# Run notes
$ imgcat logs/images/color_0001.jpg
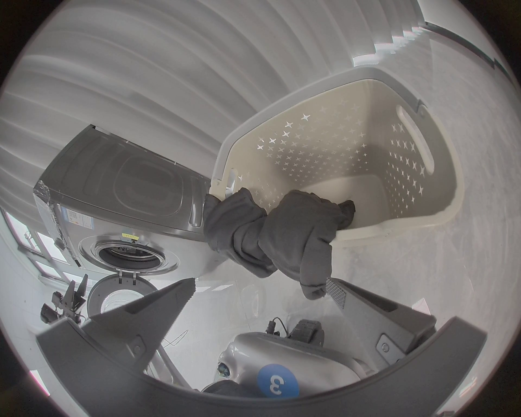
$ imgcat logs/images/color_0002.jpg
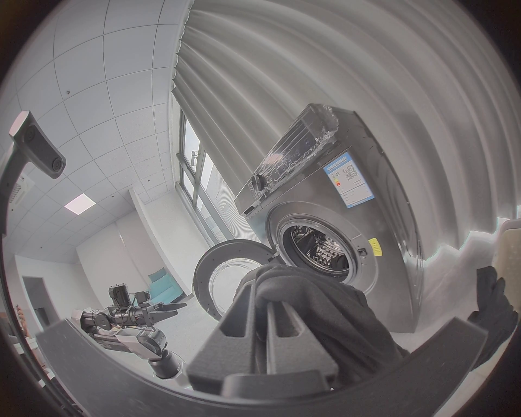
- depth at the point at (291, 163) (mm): 342
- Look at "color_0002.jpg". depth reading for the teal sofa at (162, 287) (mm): 2784
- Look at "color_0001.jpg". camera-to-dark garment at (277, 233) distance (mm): 176
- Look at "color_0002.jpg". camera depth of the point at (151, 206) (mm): 3457
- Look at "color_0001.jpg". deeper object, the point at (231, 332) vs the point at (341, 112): point at (231, 332)
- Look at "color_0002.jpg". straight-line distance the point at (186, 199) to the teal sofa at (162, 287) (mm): 2483
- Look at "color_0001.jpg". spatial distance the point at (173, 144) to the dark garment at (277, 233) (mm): 680
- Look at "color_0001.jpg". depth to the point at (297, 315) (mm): 416
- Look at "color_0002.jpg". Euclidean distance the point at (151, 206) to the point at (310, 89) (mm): 4511
